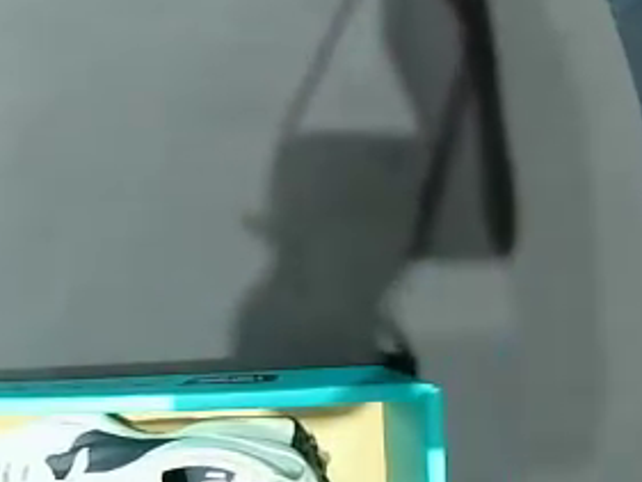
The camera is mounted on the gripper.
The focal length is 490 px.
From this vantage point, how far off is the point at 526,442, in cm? around 34.2 cm
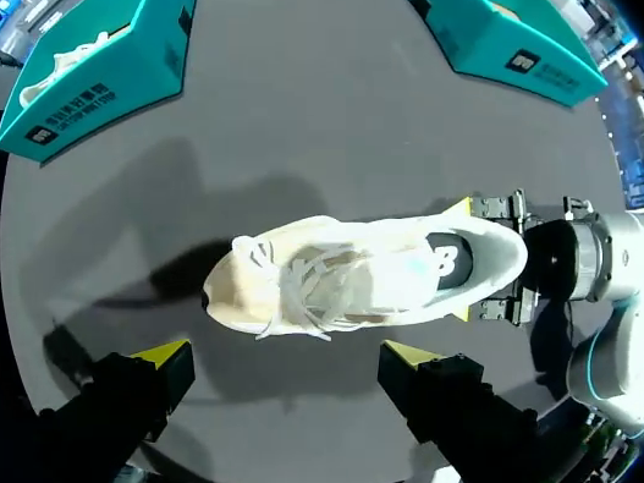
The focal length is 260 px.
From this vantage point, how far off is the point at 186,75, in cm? around 28.0 cm
